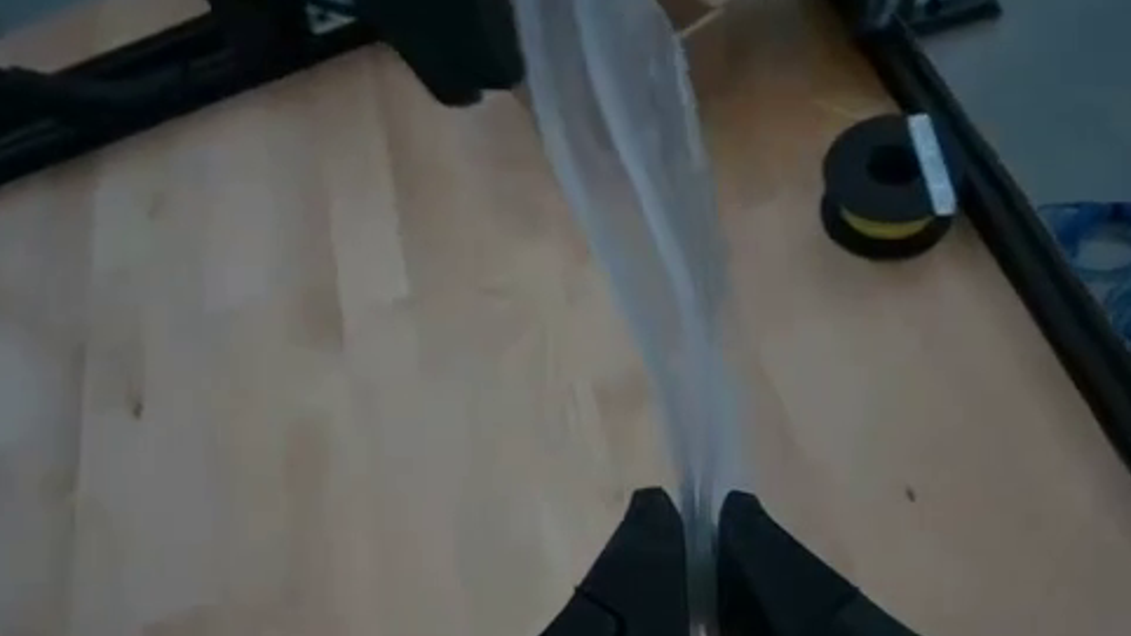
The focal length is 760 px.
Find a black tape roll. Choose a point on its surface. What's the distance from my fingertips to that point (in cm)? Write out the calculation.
Where the fingertips would meet: pixel (684, 531), depth ~ 10.9 cm
Black tape roll: pixel (878, 219), depth ~ 36.9 cm
Forward = object depth - fingertip depth = 36.9 - 10.9 = 26.0 cm
Right of the fingertips ~ 12.0 cm
Down from the fingertips ~ -10.7 cm
Total distance = sqrt(forward**2 + right**2 + down**2) = sqrt(26.0**2 + 12.0**2 + (-10.7)**2) = 30.6 cm
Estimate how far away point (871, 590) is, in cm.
32.7
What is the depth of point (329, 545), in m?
0.39
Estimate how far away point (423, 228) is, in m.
0.46
